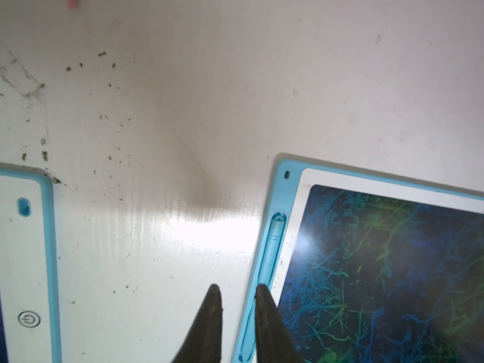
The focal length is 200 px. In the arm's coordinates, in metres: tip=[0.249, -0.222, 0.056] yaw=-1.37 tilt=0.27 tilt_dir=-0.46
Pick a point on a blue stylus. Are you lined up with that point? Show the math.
Blue stylus: pixel (273, 245)
Going straight down, the gripper lands at: (229, 242)
Error right in the image ≈ 0.029 m
Error up in the image ≈ -0.002 m
Image right, in the arm's axes = (cos(yaw), sin(yaw)) = (cos(-1.37), sin(-1.37)) = (0.199, -0.980)
Image up, in the arm's axes = (-sin(yaw), cos(yaw)) = (0.980, 0.199)
Move = error right · image right + error up · image up = 0.029 · (0.199, -0.980) + (-0.002) · (0.980, 0.199) = (0.004, -0.029) m
Target = tip + move = (0.249, -0.222) + (0.004, -0.029) = (0.253, -0.251) m
Length of the move = √(0.004² + (-0.029)²) = 0.029 m
Lined up (within 0.02 m)? 0.029 ≥ 0.02, so no
